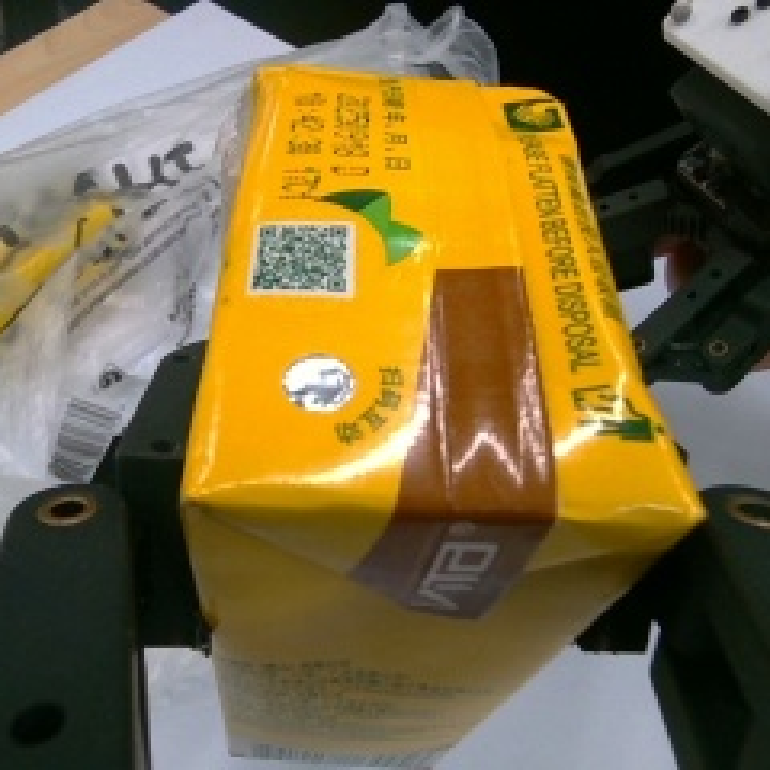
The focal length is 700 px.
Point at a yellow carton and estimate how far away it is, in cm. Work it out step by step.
Pixel: (437, 492)
Endpoints: (197, 404), (673, 447)
Apparent span = sqrt((673 - 197)**2 + (447 - 404)**2) = 478 px
Actual span ~ 4.6 cm
Depth = focal length * actual span / apparent span = 700 * 4.6 / 478 = 6.7 cm
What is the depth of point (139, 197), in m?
0.312
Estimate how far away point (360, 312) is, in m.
0.073
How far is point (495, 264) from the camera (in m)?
0.078
